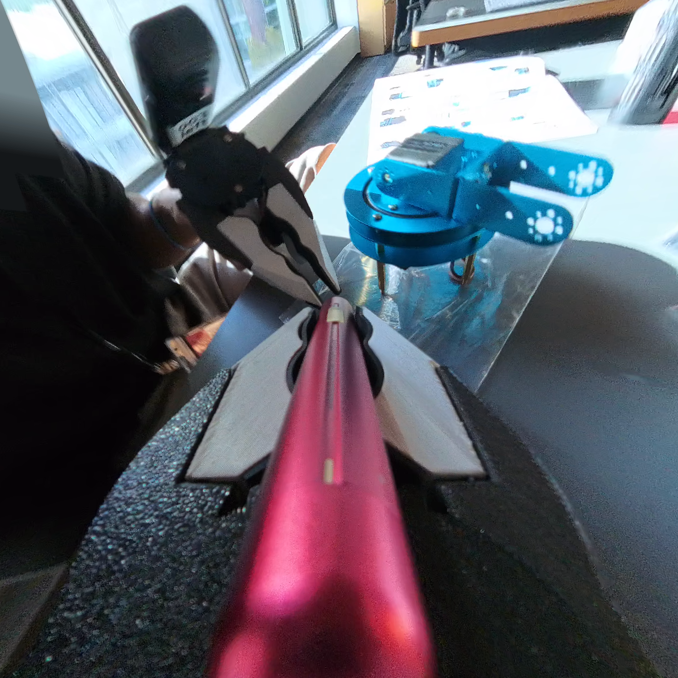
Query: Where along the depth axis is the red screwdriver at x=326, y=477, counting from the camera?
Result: It's 5.0 cm away.
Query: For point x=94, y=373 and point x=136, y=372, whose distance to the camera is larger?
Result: Point x=136, y=372 is farther.
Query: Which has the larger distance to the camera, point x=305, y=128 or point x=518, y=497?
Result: Point x=305, y=128 lies farther out.
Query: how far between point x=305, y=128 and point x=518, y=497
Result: Close to 331.4 cm.
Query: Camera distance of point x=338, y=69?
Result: Roughly 331.0 cm.
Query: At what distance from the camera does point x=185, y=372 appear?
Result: About 29.9 cm from the camera.
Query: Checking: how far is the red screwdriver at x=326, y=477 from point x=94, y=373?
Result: Roughly 32.9 cm in a straight line.
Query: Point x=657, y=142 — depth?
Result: Estimated at 32.0 cm.
